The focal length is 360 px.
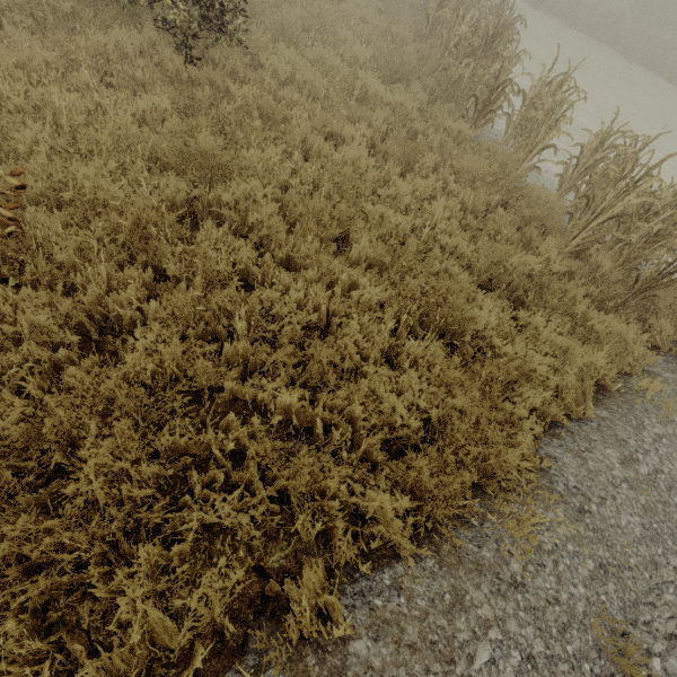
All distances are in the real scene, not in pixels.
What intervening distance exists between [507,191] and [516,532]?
5.96m

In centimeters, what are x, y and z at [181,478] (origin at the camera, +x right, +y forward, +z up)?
(-121, 278, -108)

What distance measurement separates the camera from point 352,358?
368cm

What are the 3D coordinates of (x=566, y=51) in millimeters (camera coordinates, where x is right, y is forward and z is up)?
(14854, 23474, 18640)

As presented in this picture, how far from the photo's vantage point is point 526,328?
4447 mm

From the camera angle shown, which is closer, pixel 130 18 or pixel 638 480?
pixel 638 480

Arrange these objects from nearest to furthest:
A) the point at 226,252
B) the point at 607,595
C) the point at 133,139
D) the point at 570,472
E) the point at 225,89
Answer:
the point at 607,595 < the point at 570,472 < the point at 226,252 < the point at 133,139 < the point at 225,89

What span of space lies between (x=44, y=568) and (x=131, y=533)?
482mm

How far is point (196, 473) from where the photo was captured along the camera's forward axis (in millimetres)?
2574

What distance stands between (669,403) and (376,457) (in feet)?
11.6

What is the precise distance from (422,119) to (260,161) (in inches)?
171

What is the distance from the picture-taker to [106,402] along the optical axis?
2540 millimetres

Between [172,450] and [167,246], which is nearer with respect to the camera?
[172,450]

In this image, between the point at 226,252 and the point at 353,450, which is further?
the point at 226,252

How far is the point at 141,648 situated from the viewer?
2.12 meters

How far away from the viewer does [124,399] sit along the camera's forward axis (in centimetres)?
246

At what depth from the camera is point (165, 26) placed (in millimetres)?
6224

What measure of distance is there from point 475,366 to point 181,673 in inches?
126

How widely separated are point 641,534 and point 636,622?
2.40ft

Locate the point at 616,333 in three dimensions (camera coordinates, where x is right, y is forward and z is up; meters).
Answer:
(3.68, 4.72, 0.07)

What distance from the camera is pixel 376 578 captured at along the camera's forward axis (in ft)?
8.27

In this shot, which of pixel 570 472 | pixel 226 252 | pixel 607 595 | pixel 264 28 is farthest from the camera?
pixel 264 28

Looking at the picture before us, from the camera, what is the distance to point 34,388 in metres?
2.63
